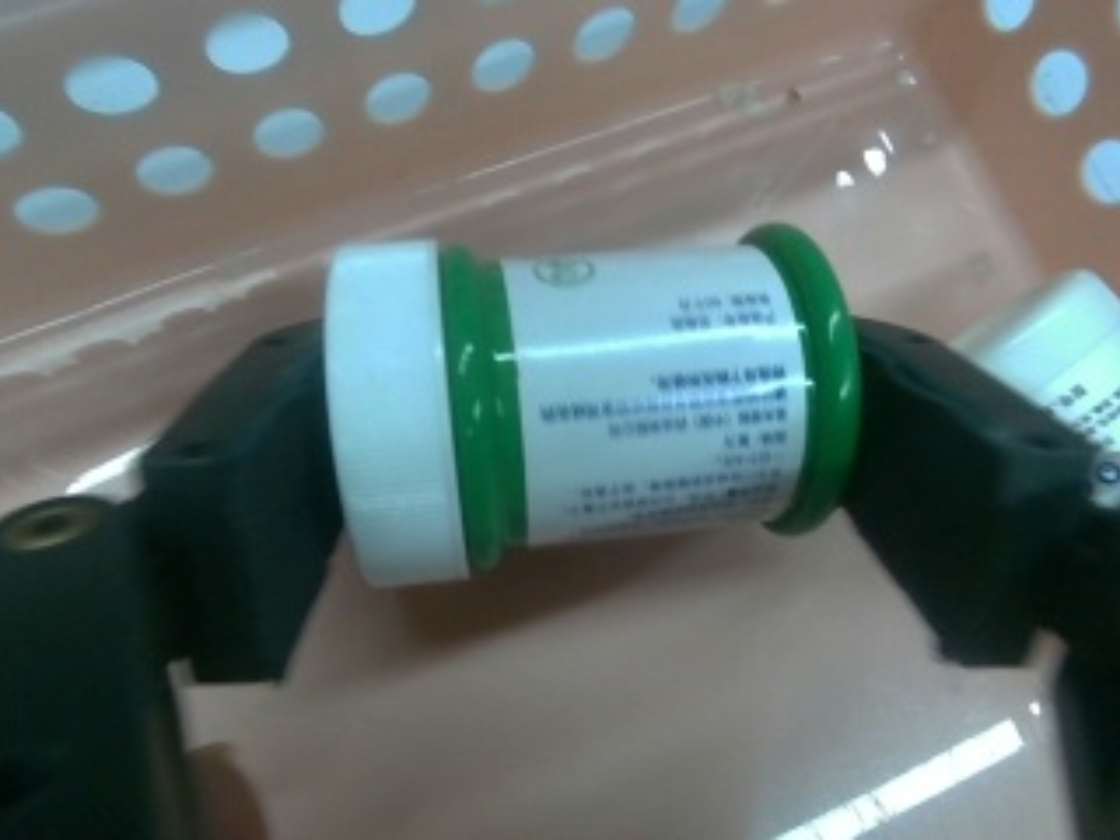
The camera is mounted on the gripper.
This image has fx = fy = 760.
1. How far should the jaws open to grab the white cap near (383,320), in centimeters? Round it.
That'd be about 1 centimeter.
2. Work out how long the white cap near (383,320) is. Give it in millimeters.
It's about 36 millimeters long.
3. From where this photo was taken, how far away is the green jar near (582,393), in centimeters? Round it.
Looks like 7 centimeters.
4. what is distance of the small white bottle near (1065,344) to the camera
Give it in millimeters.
Somewhere near 89 millimeters.
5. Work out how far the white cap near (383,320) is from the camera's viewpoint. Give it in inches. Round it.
I'd estimate 3 inches.
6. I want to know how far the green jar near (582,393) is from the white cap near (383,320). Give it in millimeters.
Approximately 21 millimeters.
